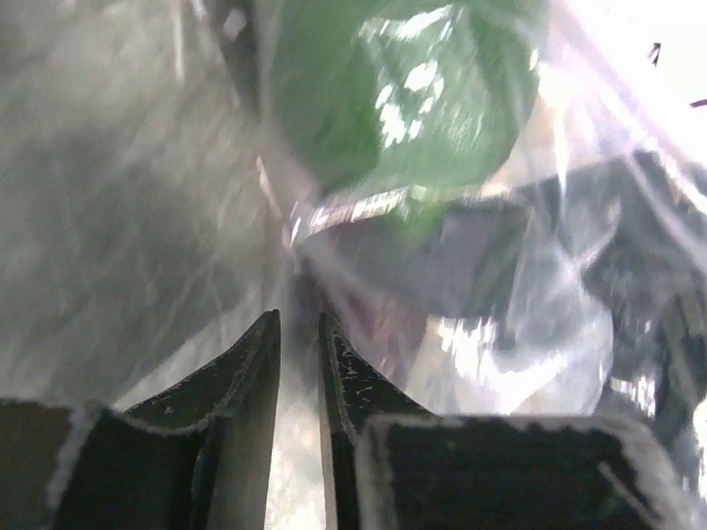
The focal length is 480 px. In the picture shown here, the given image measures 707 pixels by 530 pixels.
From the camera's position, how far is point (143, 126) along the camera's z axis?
112mm

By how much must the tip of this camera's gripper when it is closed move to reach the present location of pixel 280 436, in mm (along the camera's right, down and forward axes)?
(-15, 55, 53)

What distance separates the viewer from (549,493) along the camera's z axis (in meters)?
0.031

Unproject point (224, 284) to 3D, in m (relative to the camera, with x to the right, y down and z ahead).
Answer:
(-0.041, 0.006, 0.149)

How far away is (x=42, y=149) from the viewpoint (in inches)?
3.75

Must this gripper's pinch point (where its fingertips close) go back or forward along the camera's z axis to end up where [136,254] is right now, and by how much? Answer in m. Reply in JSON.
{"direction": "back", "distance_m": 0.028}

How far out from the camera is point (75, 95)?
0.320 ft

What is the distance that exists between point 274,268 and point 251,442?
9.0cm

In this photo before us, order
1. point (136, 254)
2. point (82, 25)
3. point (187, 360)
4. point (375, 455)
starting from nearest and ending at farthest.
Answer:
point (375, 455) → point (82, 25) → point (136, 254) → point (187, 360)

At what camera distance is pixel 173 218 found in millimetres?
127

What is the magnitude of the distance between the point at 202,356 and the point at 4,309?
63 millimetres

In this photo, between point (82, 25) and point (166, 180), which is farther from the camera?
point (166, 180)

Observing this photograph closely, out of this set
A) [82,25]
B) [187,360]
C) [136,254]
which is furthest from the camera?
[187,360]

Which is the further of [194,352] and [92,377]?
[194,352]

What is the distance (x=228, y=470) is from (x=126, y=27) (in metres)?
0.096

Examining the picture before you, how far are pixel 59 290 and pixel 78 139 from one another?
3.5 cm

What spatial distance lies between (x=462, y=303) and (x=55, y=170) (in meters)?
0.117

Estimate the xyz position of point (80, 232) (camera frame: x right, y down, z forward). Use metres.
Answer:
(-0.064, -0.008, 0.107)

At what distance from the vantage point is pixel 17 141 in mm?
91

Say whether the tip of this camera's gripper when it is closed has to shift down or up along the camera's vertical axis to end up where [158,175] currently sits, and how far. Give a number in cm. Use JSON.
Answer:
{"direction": "up", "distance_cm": 4.2}

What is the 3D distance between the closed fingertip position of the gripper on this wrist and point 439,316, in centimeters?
4.4

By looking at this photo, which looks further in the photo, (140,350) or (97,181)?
(140,350)

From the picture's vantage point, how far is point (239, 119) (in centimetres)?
13.5

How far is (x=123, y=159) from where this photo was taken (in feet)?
0.361

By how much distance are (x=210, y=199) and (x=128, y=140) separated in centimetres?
3.0

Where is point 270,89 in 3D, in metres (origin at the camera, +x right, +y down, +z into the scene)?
(-0.024, -0.051, 0.137)

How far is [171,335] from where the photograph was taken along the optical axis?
0.453 ft
